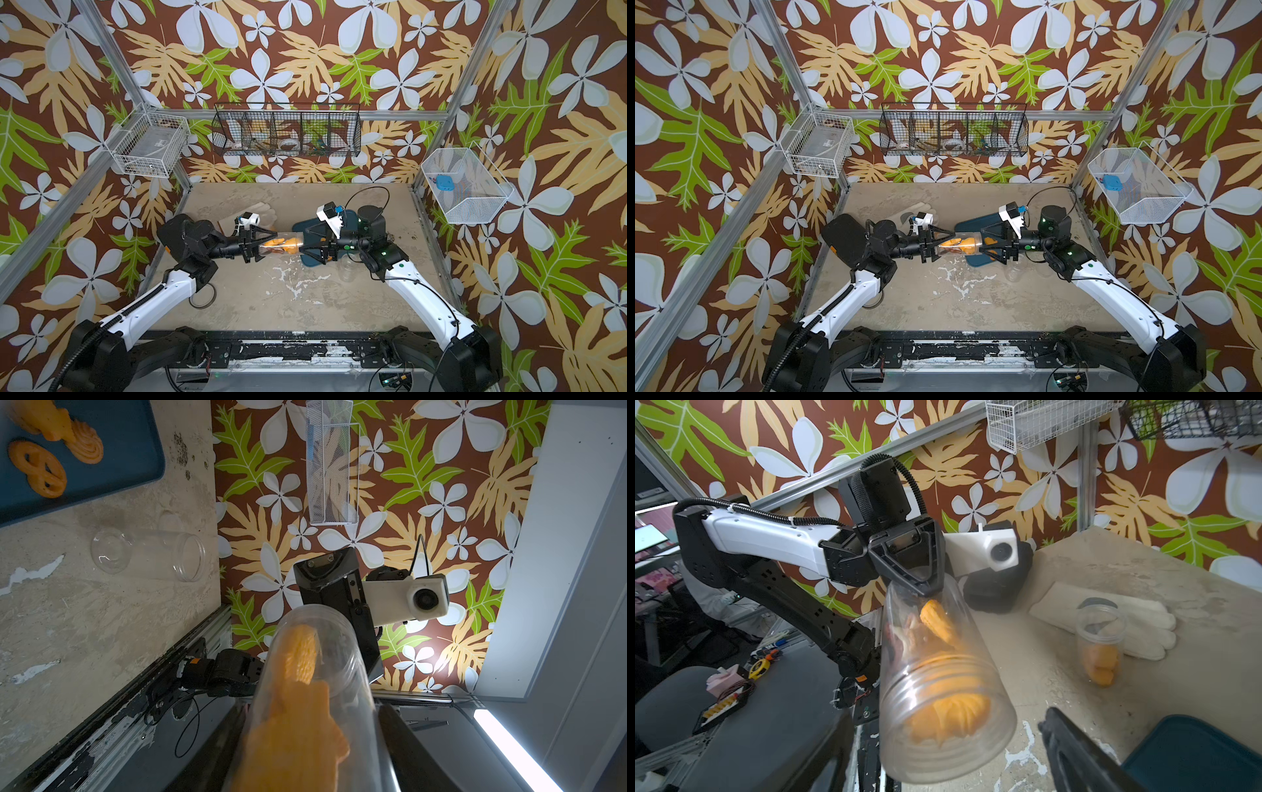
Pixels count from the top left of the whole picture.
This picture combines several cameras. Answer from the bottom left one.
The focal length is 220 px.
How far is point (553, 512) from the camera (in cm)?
67.8
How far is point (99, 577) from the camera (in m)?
0.295
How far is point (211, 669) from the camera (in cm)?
48.1
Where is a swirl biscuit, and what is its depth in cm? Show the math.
Pixel: (85, 444)
Edges: (80, 460), (91, 427)
Apparent size = √((91 − 80)² + (460 − 427)²) = 35 px
Physical size ≈ 4.0 cm
Distance from the camera = focal length × physical size ÷ apparent size = 220 × 4.0 ÷ 35 = 25.1 cm
